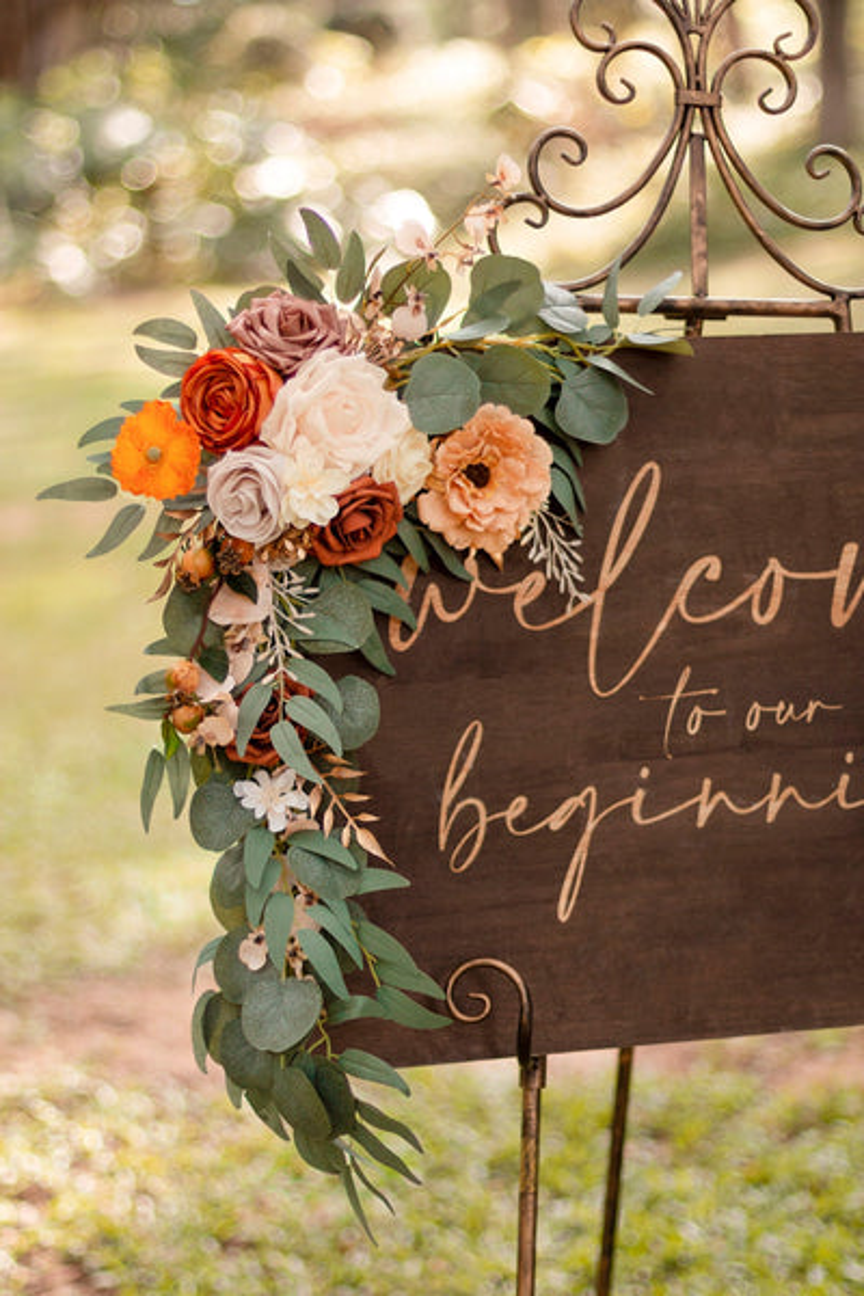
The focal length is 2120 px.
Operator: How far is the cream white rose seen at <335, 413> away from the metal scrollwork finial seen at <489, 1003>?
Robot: 0.42m
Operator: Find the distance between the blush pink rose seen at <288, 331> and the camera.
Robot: 1.39m
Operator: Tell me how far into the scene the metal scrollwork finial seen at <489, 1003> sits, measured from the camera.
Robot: 1.48m
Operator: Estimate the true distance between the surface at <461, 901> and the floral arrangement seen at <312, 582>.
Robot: 0.25m
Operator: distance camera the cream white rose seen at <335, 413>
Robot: 1.37m
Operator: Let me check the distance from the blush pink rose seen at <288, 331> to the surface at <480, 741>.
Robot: 0.31m
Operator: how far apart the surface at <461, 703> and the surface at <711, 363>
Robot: 0.30m
